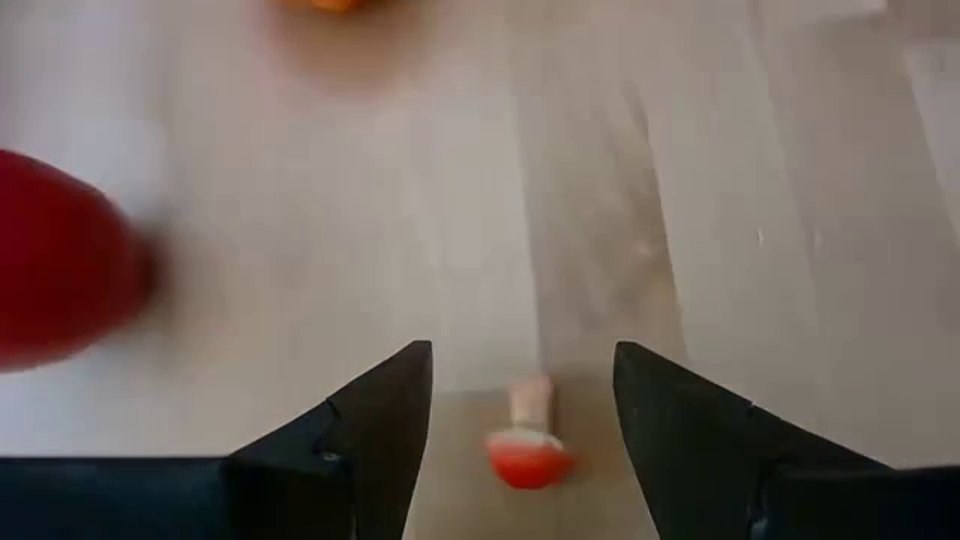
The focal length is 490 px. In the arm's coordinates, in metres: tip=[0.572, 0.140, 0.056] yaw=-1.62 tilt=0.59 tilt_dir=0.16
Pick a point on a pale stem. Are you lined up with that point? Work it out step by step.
Pale stem: pixel (531, 405)
Where the gripper would land: (538, 369)
Gap right in the image ≈ -0.002 m
Gap up in the image ≈ -0.011 m
Image right, in the arm's axes = (cos(yaw), sin(yaw)) = (cos(-1.62), sin(-1.62)) = (-0.049, -0.999)
Image up, in the arm's axes = (-sin(yaw), cos(yaw)) = (0.999, -0.049)
Move = gap right × image right + gap up × image up = -0.002 × (-0.049, -0.999) + (-0.011) × (0.999, -0.049) = (-0.011, 0.003) m
Target = tip + move = (0.572, 0.140) + (-0.011, 0.003) = (0.561, 0.143) m
Distance to move = √((-0.011)² + 0.003²) = 0.011 m
Lined up (within 0.02 m)? 0.011 < 0.02, so yes
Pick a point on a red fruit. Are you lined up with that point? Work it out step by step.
Red fruit: pixel (44, 257)
Where the gripper would land: (538, 369)
Gap right in the image ≈ -0.141 m
Gap up in the image ≈ 0.032 m
Image right, in the arm's axes = (cos(yaw), sin(yaw)) = (cos(-1.62), sin(-1.62)) = (-0.049, -0.999)
Image up, in the arm's axes = (-sin(yaw), cos(yaw)) = (0.999, -0.049)
Move = gap right × image right + gap up × image up = -0.141 × (-0.049, -0.999) + 0.032 × (0.999, -0.049) = (0.039, 0.139) m
Target = tip + move = (0.572, 0.140) + (0.039, 0.139) = (0.611, 0.279) m
Distance to move = √(0.039² + 0.139²) = 0.144 m
Lined up (within 0.02 m)? 0.144 ≥ 0.02, so no
